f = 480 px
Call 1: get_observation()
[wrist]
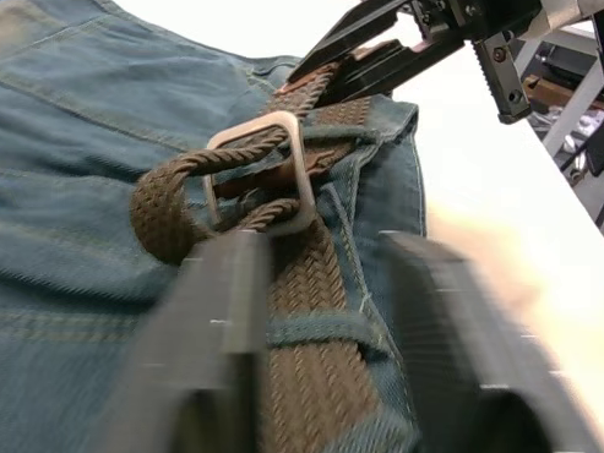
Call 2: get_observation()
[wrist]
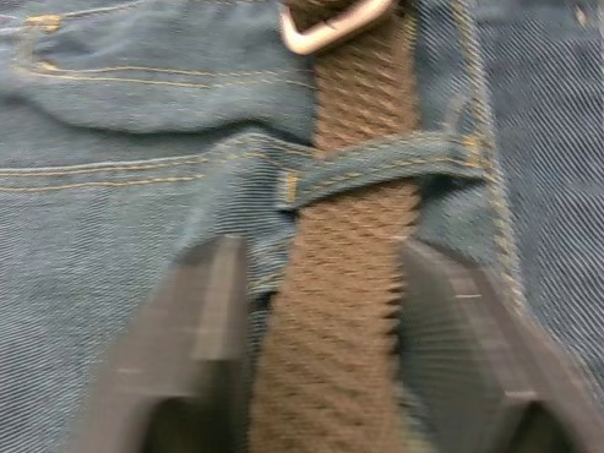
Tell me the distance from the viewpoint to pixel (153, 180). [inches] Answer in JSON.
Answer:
{"answer_in": 5.3}
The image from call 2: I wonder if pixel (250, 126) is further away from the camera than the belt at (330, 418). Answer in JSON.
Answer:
{"answer": true}
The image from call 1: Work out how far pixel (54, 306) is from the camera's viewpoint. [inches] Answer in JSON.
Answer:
{"answer_in": 6.8}
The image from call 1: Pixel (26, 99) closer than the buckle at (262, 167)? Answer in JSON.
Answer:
{"answer": false}
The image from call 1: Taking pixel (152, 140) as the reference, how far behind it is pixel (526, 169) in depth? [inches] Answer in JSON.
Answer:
{"answer_in": 5.3}
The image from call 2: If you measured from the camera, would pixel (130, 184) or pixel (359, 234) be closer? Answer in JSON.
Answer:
{"answer": "pixel (359, 234)"}
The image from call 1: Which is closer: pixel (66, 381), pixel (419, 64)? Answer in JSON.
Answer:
{"answer": "pixel (66, 381)"}
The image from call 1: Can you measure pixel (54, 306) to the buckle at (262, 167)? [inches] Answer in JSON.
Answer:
{"answer_in": 3.8}
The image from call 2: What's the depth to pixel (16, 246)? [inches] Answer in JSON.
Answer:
{"answer_in": 5.4}
